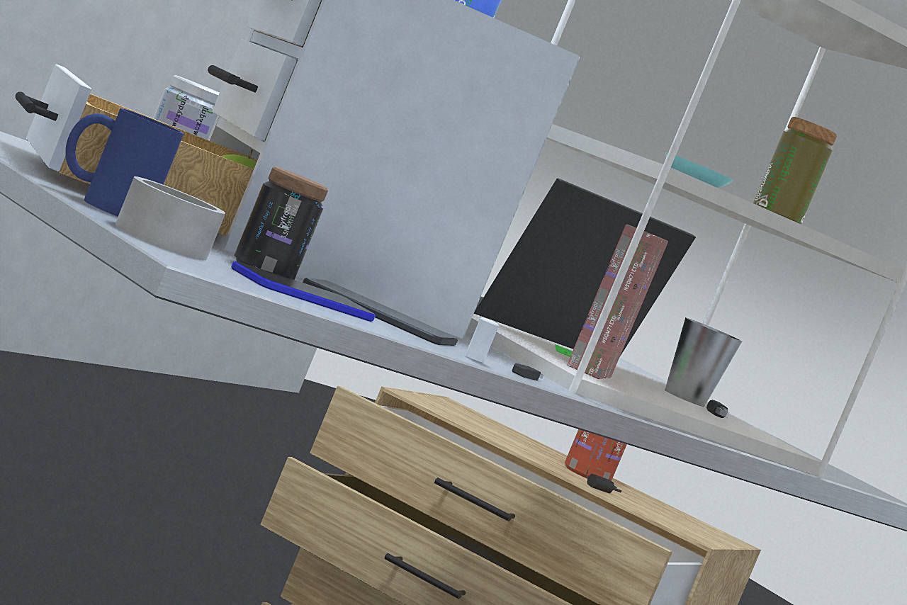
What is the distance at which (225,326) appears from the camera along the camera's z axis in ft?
22.782

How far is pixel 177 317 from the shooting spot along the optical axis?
21.931 feet

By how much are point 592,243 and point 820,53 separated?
37.2cm

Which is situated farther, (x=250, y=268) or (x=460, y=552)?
(x=460, y=552)

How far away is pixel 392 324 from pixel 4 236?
4003mm

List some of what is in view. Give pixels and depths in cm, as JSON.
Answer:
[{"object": "plug", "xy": [526, 372], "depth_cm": 203.1}, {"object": "cylinder", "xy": [482, 340], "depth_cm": 199.1}]

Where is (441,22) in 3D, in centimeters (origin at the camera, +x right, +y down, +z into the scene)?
(-1.3, -29.4, 209.7)

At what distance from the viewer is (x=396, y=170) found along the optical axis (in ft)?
6.936

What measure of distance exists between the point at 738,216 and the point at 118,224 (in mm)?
738

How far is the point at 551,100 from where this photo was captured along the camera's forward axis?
84.63 inches

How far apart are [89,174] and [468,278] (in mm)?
431

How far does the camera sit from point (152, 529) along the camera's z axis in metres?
4.629

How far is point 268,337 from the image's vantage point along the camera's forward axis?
23.635 ft

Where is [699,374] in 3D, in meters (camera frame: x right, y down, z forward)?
(0.291, 0.085, 2.357)

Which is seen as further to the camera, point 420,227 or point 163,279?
point 420,227

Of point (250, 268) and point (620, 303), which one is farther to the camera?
point (620, 303)

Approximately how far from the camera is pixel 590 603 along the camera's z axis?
3.245 metres

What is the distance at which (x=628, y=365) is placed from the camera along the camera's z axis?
2.780m
